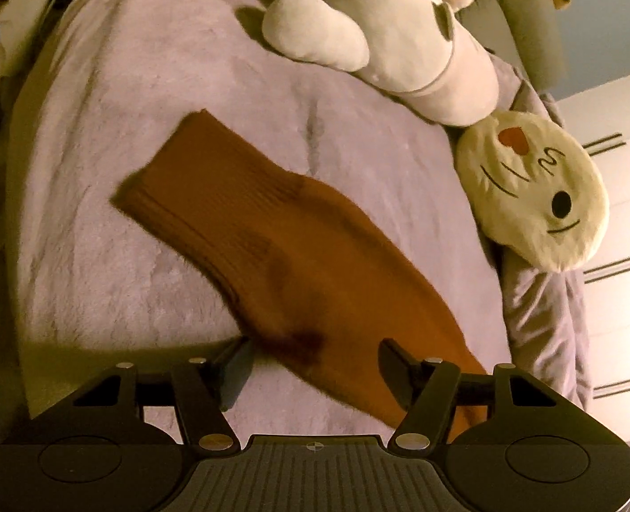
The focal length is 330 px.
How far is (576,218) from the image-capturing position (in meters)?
0.406

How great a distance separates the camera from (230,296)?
0.522 ft

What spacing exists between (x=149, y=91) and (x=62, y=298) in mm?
116

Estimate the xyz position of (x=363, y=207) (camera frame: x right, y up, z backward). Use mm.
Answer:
(38, 39, -259)

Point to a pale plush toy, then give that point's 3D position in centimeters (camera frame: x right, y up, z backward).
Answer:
(393, 41), at (7.3, 20.2, -25.7)

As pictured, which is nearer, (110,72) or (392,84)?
(110,72)

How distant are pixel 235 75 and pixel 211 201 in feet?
0.328

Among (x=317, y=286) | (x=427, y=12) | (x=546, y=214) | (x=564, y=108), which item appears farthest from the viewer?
(x=564, y=108)

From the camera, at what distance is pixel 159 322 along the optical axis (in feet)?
0.432

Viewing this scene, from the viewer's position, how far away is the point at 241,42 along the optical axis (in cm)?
20.7

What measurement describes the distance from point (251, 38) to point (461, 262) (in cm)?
35.7

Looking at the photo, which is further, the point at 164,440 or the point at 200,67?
the point at 200,67

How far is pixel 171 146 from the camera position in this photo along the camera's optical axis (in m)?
0.151

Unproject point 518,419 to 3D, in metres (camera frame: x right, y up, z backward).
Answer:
(0.047, -0.038, -0.059)

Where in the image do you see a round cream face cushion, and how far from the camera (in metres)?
(534, 192), 0.439 metres

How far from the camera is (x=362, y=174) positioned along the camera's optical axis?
27.1 cm

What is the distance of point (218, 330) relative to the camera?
15.2 centimetres

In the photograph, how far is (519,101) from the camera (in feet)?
1.712

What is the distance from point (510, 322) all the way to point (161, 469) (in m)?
0.616

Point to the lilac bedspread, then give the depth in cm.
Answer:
[143,87], 14.5 cm
